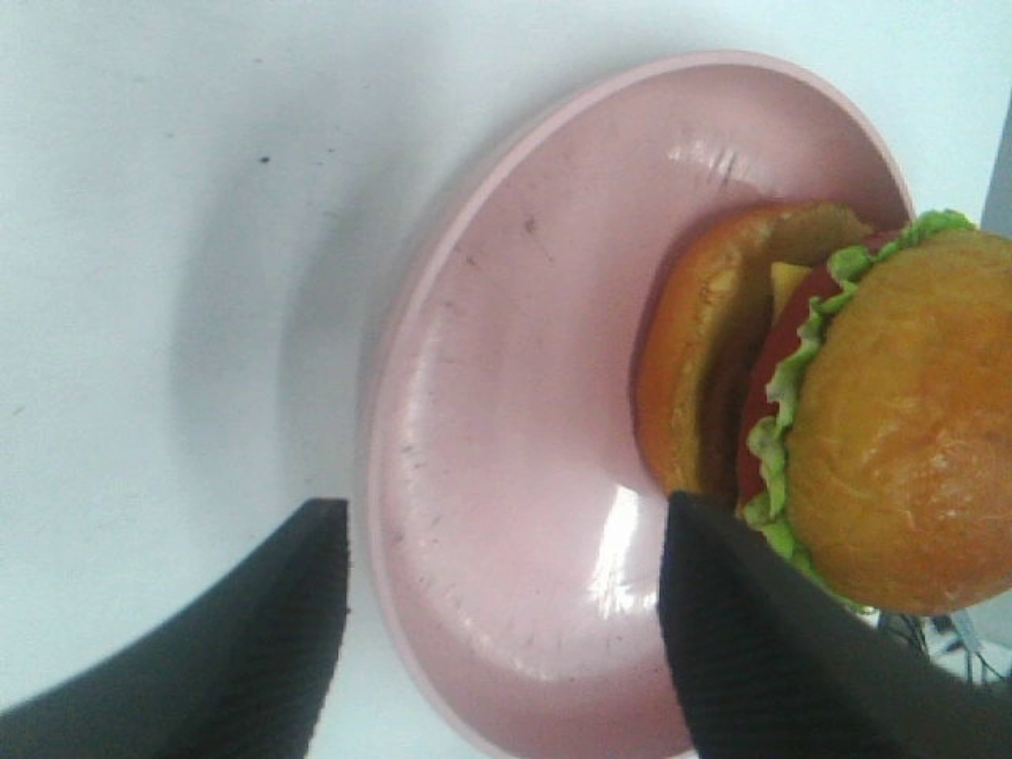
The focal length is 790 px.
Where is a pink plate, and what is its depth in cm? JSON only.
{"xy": [508, 475], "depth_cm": 22.0}
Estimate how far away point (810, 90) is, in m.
0.20
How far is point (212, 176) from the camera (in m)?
0.17
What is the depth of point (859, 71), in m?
0.27
